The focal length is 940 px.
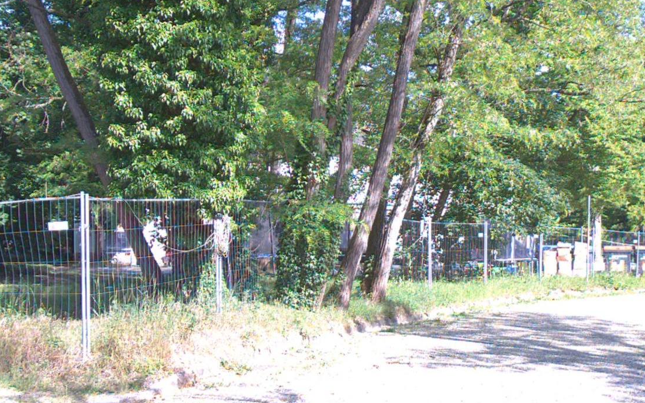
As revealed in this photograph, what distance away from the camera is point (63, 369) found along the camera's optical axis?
10512mm

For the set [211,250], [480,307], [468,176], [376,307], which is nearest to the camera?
[211,250]

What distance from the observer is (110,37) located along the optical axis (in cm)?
1294

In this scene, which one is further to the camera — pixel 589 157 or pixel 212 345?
pixel 589 157

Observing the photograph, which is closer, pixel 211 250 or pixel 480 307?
pixel 211 250

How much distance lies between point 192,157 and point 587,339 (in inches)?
275

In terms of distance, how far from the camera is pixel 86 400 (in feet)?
30.9

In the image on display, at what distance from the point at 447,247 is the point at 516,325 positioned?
456 inches

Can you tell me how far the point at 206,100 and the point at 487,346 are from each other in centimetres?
537

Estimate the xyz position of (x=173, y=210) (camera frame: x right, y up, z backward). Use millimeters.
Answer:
(-2304, -136, -14605)

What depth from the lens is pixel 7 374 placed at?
10369 millimetres

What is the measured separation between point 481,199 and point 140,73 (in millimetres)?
16287

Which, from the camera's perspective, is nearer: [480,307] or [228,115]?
[228,115]

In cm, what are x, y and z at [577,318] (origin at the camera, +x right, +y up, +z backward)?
(518, -226, -1915)

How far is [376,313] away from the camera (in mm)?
17849

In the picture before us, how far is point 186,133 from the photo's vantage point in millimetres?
13411

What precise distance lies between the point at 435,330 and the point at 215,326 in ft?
16.0

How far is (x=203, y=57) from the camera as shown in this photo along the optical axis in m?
12.9

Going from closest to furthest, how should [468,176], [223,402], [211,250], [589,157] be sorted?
[223,402] → [211,250] → [468,176] → [589,157]

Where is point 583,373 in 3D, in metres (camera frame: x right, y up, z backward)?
(3.18, -1.99, -11.43)

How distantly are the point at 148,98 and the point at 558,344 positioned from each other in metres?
7.06

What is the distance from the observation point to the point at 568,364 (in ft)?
39.9

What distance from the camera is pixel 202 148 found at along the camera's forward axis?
13.5 m
